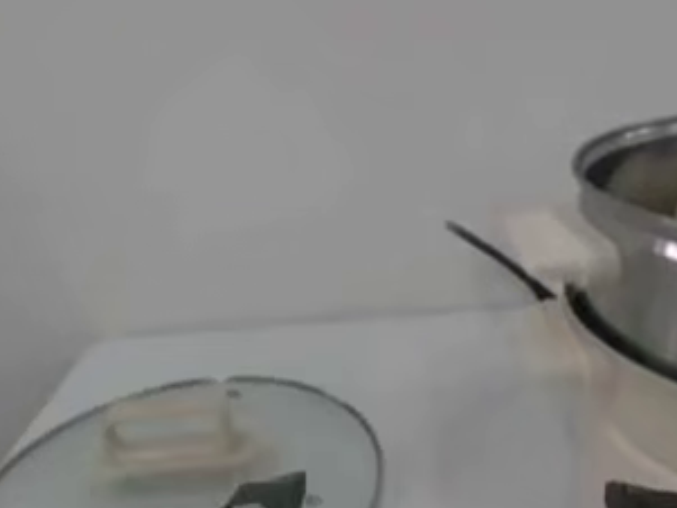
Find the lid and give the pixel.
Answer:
(172, 504)

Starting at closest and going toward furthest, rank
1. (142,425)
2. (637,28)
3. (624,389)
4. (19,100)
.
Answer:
(624,389)
(142,425)
(637,28)
(19,100)

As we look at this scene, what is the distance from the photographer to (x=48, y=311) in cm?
74.9

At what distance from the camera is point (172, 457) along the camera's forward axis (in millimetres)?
492

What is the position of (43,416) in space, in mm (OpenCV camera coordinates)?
(-239, 134, 623)

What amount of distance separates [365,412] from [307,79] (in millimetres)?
289

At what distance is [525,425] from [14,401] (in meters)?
0.532

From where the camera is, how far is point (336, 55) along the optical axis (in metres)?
0.648

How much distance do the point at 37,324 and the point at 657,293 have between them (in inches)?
24.39

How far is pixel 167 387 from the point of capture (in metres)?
0.643

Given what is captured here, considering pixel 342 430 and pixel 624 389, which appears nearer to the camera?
pixel 624 389

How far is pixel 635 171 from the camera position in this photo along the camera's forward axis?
1.493ft

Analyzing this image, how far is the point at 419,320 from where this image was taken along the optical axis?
0.716 metres

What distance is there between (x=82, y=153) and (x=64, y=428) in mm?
245

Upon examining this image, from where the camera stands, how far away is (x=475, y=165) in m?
0.675

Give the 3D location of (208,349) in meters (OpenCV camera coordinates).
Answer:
(-0.121, 0.091, 0.708)

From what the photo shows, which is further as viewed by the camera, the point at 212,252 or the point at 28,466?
the point at 212,252

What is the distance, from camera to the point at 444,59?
64.4 centimetres
